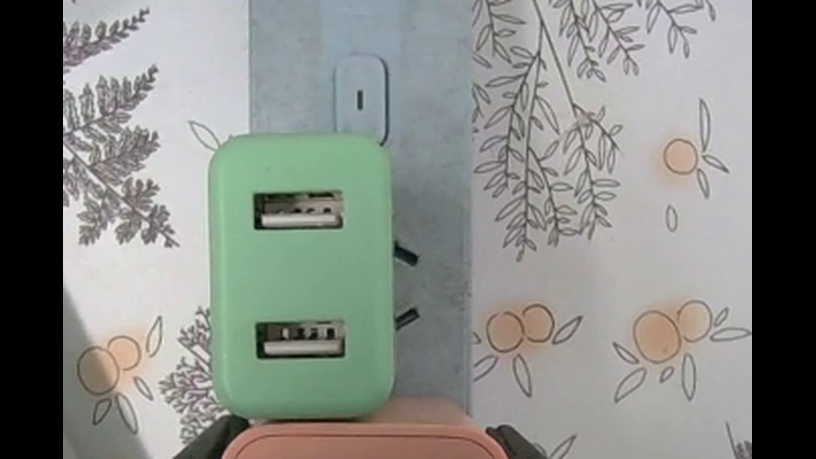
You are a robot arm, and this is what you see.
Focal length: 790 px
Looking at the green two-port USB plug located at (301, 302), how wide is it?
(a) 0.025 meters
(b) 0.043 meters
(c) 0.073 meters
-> a
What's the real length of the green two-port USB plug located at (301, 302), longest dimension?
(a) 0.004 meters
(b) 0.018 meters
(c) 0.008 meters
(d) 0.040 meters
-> d
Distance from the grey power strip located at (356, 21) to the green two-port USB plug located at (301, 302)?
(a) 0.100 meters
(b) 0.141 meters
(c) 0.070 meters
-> c
